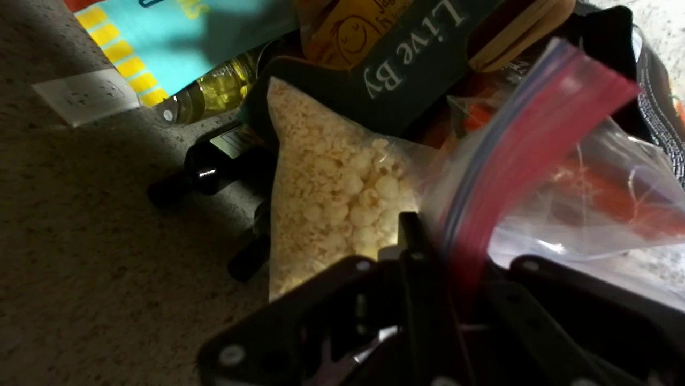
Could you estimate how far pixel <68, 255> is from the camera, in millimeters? 396 millimeters
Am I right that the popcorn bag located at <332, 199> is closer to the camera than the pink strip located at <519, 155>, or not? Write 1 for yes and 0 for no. 0
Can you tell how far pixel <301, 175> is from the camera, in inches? 10 inches
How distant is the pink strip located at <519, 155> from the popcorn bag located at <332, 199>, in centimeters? 14 centimeters
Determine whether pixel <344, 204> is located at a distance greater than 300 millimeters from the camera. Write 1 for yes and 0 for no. 0
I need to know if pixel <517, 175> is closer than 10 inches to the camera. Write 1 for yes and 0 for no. 1
